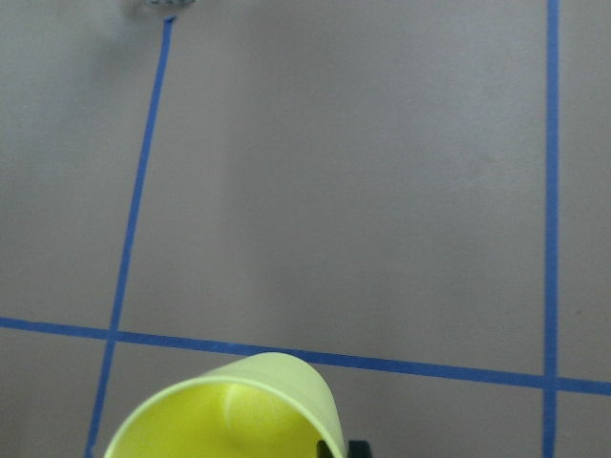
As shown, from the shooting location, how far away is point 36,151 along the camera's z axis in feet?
1.651

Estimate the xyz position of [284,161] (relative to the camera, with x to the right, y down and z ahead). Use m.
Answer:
(-0.021, -0.066, 0.440)

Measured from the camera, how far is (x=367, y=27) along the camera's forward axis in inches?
17.96

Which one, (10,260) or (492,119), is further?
(10,260)

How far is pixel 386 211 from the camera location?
40.9 cm

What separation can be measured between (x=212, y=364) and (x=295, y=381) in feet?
0.793

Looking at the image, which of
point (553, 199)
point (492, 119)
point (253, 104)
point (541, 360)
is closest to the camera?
point (541, 360)

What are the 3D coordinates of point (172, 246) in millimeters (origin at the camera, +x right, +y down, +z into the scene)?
(-134, 19, 443)

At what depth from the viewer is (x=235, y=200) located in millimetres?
441

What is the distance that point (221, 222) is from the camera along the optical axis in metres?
0.439

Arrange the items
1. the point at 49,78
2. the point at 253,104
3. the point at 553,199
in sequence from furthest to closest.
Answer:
the point at 49,78, the point at 253,104, the point at 553,199

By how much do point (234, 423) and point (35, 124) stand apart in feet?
1.553

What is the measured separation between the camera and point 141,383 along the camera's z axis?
0.416 m

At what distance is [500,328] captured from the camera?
1.205 ft

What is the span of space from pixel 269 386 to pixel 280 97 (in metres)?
0.360

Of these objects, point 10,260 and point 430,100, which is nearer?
point 430,100

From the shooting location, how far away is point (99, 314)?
442 mm

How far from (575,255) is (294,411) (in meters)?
0.294

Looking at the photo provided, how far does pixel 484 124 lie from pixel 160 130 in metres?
0.330

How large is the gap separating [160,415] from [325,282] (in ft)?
0.845

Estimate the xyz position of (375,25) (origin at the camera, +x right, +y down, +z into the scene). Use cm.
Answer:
(7.2, -20.9, 45.5)

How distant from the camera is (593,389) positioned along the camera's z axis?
344mm

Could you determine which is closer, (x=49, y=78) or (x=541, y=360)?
(x=541, y=360)
